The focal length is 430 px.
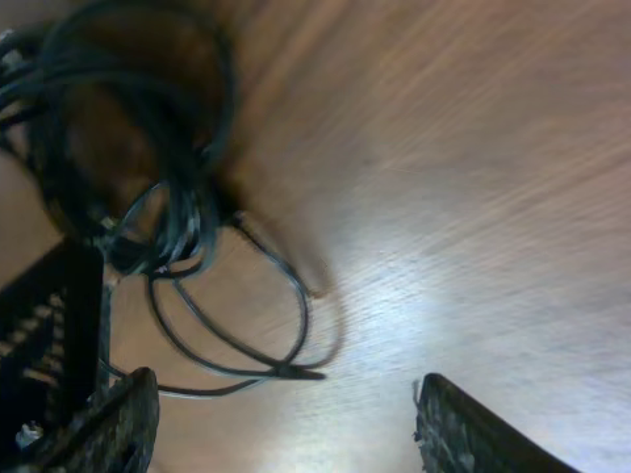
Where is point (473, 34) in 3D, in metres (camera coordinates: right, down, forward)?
(0.035, -0.045, 0.097)

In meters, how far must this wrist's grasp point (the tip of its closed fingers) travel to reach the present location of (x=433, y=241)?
0.071

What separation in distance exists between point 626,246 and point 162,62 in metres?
0.149

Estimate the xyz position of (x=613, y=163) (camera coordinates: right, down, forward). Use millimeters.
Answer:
(69, -17, 102)

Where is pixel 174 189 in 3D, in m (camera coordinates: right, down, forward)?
(-0.055, -0.018, 0.162)

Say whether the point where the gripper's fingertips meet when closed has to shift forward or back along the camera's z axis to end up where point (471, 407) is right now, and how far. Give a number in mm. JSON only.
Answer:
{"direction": "back", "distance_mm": 19}

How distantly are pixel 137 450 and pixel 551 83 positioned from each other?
116mm

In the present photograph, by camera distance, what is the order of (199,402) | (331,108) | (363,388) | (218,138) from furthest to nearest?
(199,402) > (363,388) > (218,138) > (331,108)

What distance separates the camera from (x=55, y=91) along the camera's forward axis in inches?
6.50

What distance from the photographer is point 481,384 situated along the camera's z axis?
0.177 meters

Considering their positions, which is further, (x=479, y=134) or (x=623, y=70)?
(x=479, y=134)

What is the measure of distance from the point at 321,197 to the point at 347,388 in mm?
128

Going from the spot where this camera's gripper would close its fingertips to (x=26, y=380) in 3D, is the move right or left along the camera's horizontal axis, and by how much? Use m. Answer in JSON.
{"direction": "left", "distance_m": 0.079}

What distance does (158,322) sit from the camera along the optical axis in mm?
296

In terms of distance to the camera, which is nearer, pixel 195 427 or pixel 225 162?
pixel 225 162

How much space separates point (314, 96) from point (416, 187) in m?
0.040

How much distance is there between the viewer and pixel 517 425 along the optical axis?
7.28 inches

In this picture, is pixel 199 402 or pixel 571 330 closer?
pixel 571 330

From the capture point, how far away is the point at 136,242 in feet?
0.693

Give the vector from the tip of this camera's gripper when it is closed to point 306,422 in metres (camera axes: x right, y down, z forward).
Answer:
(-0.001, 0.093, 0.198)

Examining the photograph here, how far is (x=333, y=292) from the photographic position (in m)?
0.183

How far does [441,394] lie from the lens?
83 mm

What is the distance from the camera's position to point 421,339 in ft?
0.580

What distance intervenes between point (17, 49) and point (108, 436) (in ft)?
0.505

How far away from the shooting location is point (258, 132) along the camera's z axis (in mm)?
144

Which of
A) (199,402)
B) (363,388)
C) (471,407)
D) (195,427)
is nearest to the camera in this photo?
(471,407)

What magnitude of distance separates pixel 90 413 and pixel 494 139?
0.107m
